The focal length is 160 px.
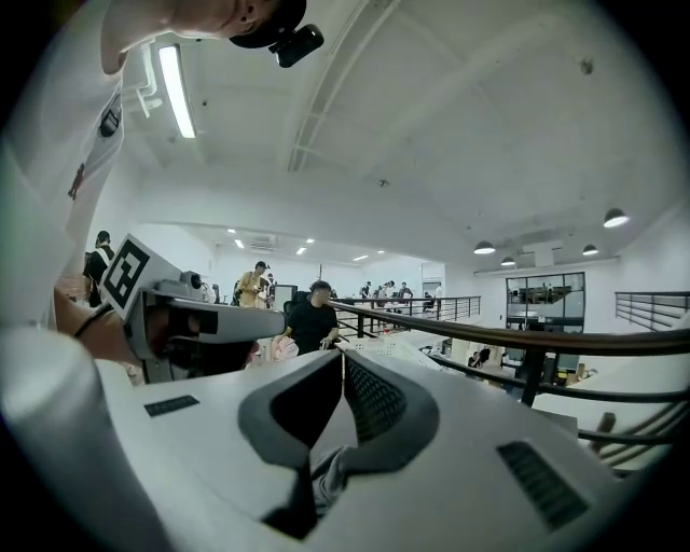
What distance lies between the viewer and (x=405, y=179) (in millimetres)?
2895

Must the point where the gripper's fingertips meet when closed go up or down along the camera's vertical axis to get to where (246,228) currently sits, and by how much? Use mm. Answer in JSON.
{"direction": "up", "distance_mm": 782}

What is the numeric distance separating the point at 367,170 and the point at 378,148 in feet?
1.80

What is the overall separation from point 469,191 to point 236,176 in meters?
4.53

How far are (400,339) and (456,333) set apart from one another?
0.31 meters

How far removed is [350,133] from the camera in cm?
202.2

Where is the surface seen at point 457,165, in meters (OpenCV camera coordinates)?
(1.956, -1.872, 2.207)

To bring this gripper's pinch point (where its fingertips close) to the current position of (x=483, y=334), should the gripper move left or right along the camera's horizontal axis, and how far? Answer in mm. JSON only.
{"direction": "right", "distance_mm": 638}

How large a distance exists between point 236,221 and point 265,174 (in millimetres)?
1025

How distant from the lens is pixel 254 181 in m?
2.43

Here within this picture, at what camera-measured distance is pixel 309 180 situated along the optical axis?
2.81m

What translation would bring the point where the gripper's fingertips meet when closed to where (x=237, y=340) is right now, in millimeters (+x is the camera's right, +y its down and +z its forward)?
(-85, 5, 8)

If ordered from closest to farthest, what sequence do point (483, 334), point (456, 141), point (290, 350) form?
point (483, 334) < point (290, 350) < point (456, 141)

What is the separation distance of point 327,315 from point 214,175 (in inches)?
121.58

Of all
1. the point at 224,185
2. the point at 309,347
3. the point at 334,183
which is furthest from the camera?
the point at 334,183

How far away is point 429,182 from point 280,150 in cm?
283.2

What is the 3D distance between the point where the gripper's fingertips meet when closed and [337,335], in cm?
167.1

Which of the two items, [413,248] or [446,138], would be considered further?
[413,248]

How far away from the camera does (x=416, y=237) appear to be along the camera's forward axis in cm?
385.4

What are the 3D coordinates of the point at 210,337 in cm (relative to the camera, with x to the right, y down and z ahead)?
(-11.3, 5.5, 10.5)

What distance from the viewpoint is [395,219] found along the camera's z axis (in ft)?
11.66

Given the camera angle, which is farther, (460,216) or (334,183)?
(460,216)

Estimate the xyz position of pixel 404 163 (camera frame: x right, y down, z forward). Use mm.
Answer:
(1053, -1963, 2511)

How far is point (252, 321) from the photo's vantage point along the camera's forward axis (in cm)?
12.3

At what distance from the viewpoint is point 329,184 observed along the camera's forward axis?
294.2cm

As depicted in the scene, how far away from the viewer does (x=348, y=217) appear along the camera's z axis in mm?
3141

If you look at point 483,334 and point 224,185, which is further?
point 224,185
